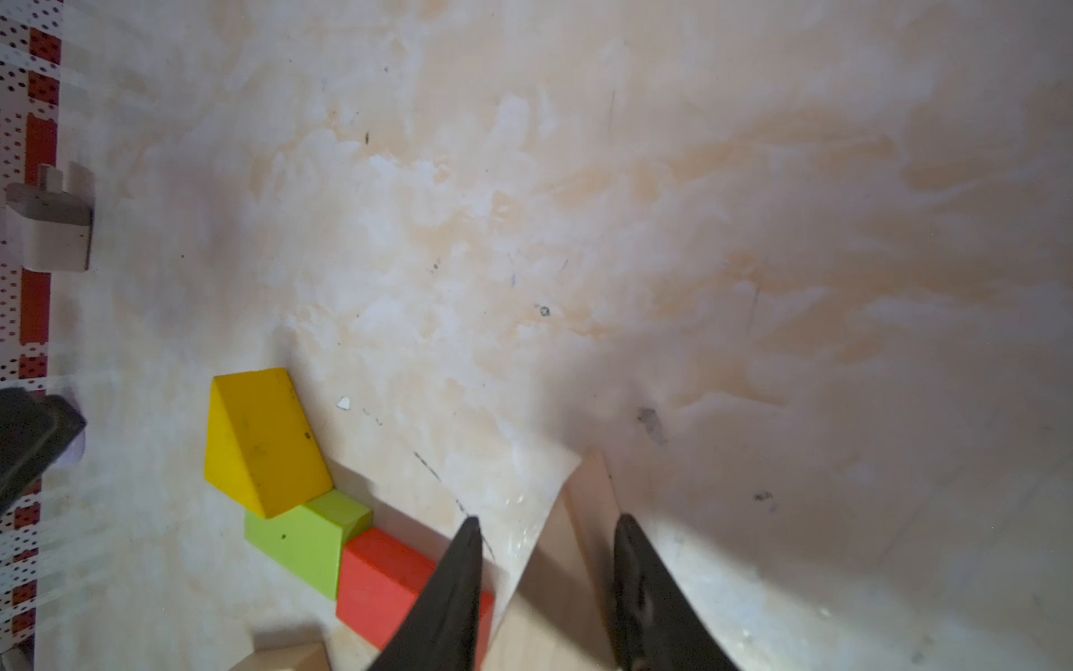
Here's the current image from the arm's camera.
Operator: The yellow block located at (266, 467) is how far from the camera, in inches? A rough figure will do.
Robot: 6 in
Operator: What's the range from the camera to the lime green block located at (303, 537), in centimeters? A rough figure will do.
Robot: 15 cm
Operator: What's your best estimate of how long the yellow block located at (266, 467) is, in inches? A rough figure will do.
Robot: 2 in
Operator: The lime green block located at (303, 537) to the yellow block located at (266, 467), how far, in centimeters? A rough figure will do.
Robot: 3 cm
